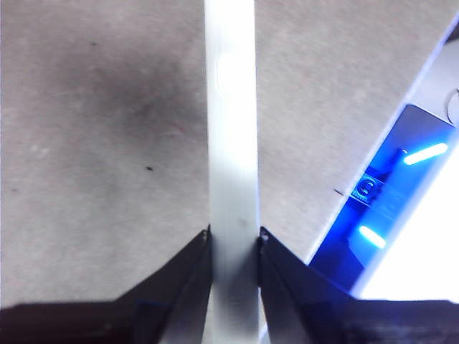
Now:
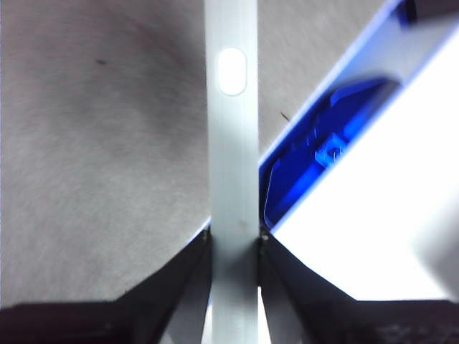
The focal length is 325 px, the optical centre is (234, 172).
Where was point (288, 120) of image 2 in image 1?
[339, 193]
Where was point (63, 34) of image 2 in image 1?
[107, 148]
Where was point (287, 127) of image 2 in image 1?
[340, 201]
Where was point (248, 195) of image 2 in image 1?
moved
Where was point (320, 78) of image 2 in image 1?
[363, 148]
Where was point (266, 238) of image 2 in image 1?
on the gripper
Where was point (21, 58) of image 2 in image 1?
[70, 176]
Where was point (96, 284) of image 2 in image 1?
out of view
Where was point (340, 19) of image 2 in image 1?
[372, 89]
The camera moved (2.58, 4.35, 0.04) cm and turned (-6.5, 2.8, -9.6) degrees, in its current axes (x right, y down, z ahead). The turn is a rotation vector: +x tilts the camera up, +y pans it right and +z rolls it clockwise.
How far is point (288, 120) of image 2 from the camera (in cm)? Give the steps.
Same point in image 1: (339, 193)
Lens distortion: small
Corrected for the turn = (339, 193) rotated by (6.5, -2.8, 9.6) degrees = (320, 172)
Disparity in y = 172 − 120 = 52 px
Pixels from centre = 172 − 172 = 0 px
Depth = (focal length × move down − pixels from centre × move ahead) / disparity = (325 × 4.35 − 0 × 0.04) / 52 = (1413.75 − 0) / 52 = 1413.75 / 52 = 27.2 cm
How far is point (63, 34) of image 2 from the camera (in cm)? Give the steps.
Same point in image 1: (107, 148)
Lens distortion: small
Corrected for the turn = (107, 148) rotated by (6.5, -2.8, 9.6) degrees = (95, 87)
Disparity in y = 87 − 34 = 53 px
Pixels from centre = 87 − 172 = -85 px
Depth = (focal length × move down − pixels from centre × move ahead) / disparity = (325 × 4.35 − (-85) × 0.04) / 53 = (1413.75 − (-3.4)) / 53 = 1417.15 / 53 = 26.7 cm
